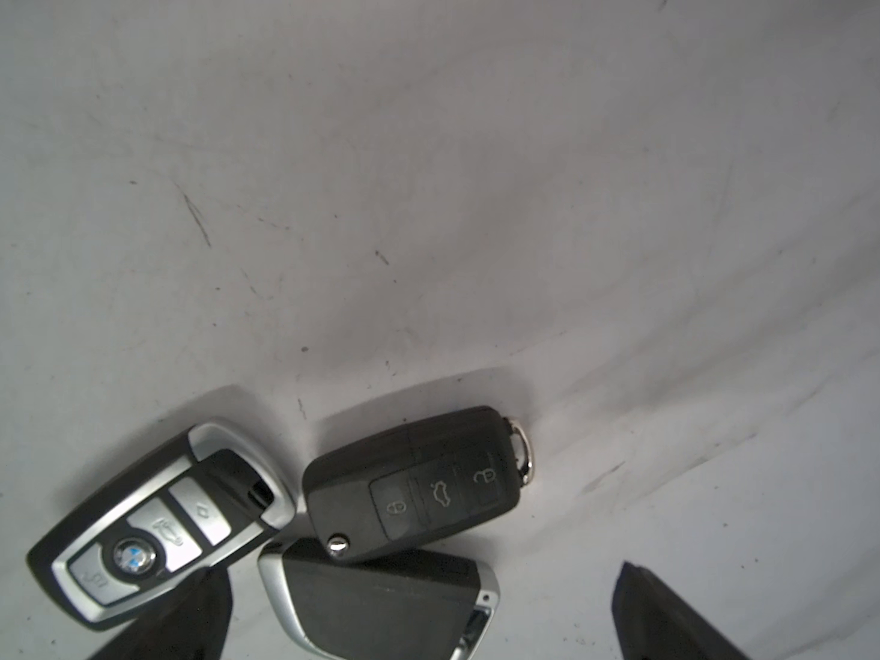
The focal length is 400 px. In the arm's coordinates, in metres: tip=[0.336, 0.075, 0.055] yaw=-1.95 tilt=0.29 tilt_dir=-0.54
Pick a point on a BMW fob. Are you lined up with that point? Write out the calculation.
BMW fob: at (395, 617)
Where the gripper would land: (421, 528)
Offset right in the picture ~ -0.008 m
Offset up in the picture ~ -0.031 m
Picture right, in the arm's axes = (cos(yaw), sin(yaw)) = (cos(-1.95), sin(-1.95)) = (-0.370, -0.929)
Picture up, in the arm's axes = (-sin(yaw), cos(yaw)) = (0.929, -0.370)
Move = offset right * picture right + offset up * picture up = -0.008 * (-0.370, -0.929) + (-0.031) * (0.929, -0.370) = (-0.026, 0.019) m
Goal = tip + move = (0.336, 0.075) + (-0.026, 0.019) = (0.310, 0.094) m
Length of the move = sqrt((-0.026)**2 + 0.019**2) = 0.032 m
Lined up (within 0.02 m)? 0.032 >= 0.02, so no
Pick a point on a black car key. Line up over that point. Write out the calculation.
Black car key: at (431, 476)
Where the gripper would land: (421, 528)
Offset right in the picture ~ 0.003 m
Offset up in the picture ~ 0.015 m
Picture right, in the arm's axes = (cos(yaw), sin(yaw)) = (cos(-1.95), sin(-1.95)) = (-0.370, -0.929)
Picture up, in the arm's axes = (-sin(yaw), cos(yaw)) = (0.929, -0.370)
Move = offset right * picture right + offset up * picture up = 0.003 * (-0.370, -0.929) + 0.015 * (0.929, -0.370) = (0.013, -0.008) m
Goal = tip + move = (0.336, 0.075) + (0.013, -0.008) = (0.349, 0.067) m
Length of the move = sqrt(0.013**2 + (-0.008)**2) = 0.015 m
Lined up before the move (within 0.02 m)? 0.015 < 0.02, so yes
